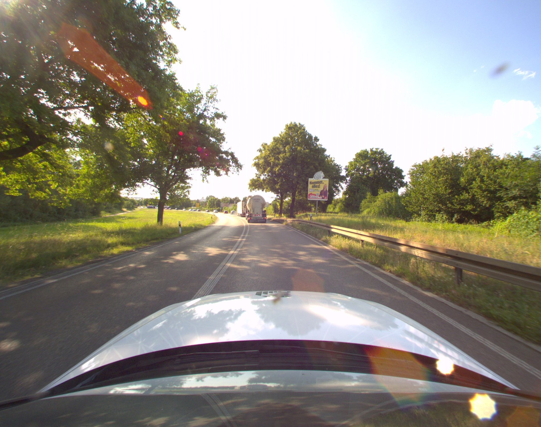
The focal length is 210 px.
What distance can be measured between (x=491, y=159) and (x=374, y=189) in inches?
1359

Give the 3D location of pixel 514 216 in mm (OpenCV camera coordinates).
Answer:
(12357, 161, 10875)

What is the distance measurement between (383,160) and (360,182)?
665 centimetres

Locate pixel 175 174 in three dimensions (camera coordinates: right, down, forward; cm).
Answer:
(-996, -404, 2241)

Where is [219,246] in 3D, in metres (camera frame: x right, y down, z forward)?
(-2.28, 1.46, 9.56)

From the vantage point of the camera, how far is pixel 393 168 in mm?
48498

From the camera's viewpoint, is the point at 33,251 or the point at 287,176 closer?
the point at 33,251

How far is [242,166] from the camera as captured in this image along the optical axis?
1049 inches

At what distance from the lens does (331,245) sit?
31.2 feet

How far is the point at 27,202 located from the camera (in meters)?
30.9

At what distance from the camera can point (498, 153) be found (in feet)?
55.9

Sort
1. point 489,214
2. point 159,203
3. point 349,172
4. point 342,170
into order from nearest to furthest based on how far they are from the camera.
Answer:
point 489,214
point 159,203
point 349,172
point 342,170

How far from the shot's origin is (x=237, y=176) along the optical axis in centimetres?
2736

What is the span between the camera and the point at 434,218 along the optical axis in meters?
17.9

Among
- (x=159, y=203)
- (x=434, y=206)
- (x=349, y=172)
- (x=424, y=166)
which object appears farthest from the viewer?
(x=349, y=172)

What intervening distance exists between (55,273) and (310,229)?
40.4 ft

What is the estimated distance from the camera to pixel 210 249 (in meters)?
8.96

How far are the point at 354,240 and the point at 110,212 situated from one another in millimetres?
91056

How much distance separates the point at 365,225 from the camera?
11265 mm

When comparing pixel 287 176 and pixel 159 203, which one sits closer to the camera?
pixel 159 203

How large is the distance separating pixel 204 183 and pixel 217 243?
21210 millimetres

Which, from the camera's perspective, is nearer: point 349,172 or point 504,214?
point 504,214

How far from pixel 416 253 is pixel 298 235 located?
899 cm
